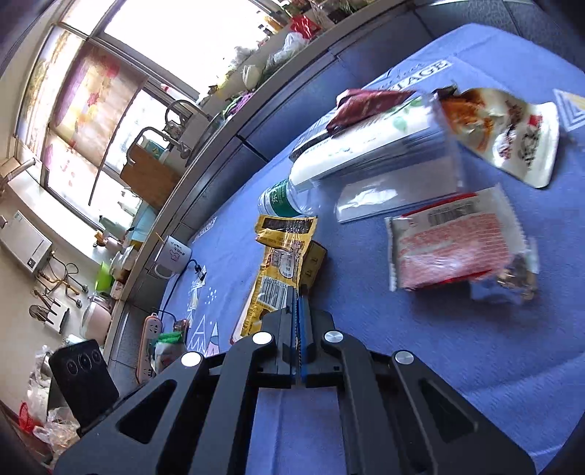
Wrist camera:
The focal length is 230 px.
So how far is the dark red wrapper located at [369, 104] from the yellow wrapper located at [281, 270] in cm? Answer in JSON. Answer: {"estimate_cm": 13.0}
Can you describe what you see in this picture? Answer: My black gripper is over a blue surface scattered with wrappers and a clear plastic container, with a cluttered kitchen counter, a tap and windows off to the left.
7 cm — is the dark red wrapper located at [369, 104] closer than that to the camera? Answer in JSON. Answer: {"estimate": false}
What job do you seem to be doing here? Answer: I seem to be picking up wrappers from a blue surface.
Not the pixel distance, the real one: how far is the mug located at [171, 256] from the point located at [314, 259] in cm? Answer in JSON. Answer: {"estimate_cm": 51.7}
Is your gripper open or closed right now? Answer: Closed, or nearly so
Depth estimate for the yellow wrapper located at [281, 270], please. (in cm) Answer in JSON. Answer: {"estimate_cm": 14.7}
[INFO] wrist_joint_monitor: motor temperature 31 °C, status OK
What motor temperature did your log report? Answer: 31 °C
